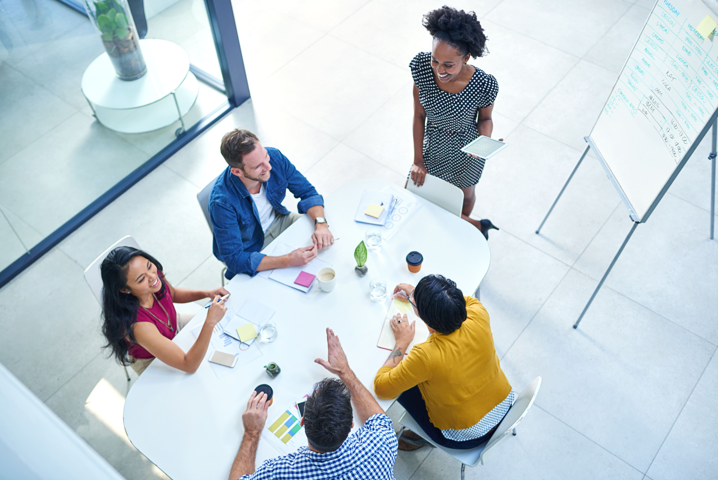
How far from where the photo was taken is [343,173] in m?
4.25

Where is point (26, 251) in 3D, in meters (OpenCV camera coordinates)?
(-2.46, 0.09, 3.77)

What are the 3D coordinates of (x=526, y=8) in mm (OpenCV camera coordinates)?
(1835, -2535, 5582)

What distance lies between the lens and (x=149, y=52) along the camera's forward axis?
4.00 meters

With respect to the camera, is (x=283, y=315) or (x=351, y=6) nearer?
(x=283, y=315)

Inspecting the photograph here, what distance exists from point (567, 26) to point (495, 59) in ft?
3.30

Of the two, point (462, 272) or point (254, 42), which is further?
point (254, 42)

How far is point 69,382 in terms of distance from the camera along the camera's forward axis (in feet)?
10.4

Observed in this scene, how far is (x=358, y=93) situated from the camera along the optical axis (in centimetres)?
484

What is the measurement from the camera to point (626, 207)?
2889 mm

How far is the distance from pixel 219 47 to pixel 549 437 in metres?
3.94

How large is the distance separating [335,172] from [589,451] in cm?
269

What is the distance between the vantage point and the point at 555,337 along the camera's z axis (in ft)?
10.9

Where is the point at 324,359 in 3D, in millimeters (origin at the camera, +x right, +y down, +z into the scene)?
(-155, 535, 2295)

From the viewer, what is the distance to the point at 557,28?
534cm

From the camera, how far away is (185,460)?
2.03m

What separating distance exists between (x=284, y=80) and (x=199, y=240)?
6.47 ft

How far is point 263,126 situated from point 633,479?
378 cm

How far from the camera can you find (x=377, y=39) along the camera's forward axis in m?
5.32

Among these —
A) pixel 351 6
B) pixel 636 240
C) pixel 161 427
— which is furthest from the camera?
pixel 351 6

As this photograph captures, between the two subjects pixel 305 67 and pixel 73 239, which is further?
pixel 305 67

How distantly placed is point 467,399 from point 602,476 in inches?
48.3

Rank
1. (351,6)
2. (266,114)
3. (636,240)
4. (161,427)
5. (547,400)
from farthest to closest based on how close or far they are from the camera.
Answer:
(351,6), (266,114), (636,240), (547,400), (161,427)
